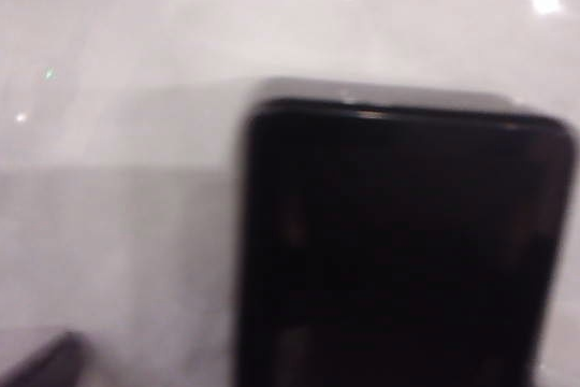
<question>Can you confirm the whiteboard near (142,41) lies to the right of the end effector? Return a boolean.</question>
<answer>false</answer>
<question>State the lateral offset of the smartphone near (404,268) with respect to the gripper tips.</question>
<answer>right by 23 mm</answer>
